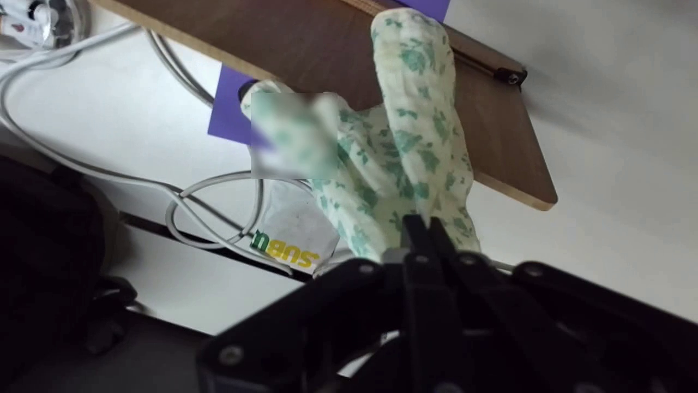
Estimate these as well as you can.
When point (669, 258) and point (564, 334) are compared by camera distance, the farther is point (669, 258).
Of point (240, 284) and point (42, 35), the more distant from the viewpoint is point (240, 284).
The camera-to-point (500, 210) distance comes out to 596 mm.
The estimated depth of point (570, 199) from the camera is 593 mm.
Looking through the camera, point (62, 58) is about 525 mm away.
